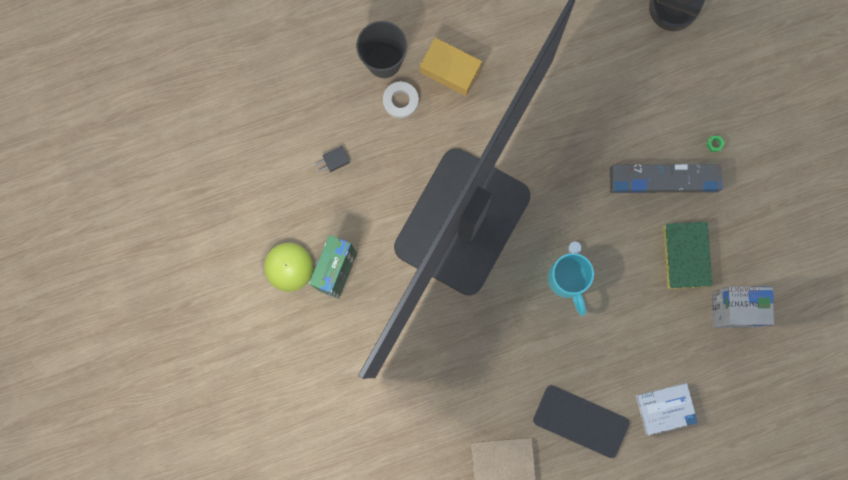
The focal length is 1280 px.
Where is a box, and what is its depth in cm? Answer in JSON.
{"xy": [333, 267], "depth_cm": 204.0}
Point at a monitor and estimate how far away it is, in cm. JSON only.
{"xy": [439, 197], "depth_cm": 221.8}
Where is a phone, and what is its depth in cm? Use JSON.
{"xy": [581, 421], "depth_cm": 217.7}
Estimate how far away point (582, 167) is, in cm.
223.1
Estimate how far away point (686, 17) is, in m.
2.222
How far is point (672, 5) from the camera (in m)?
2.153
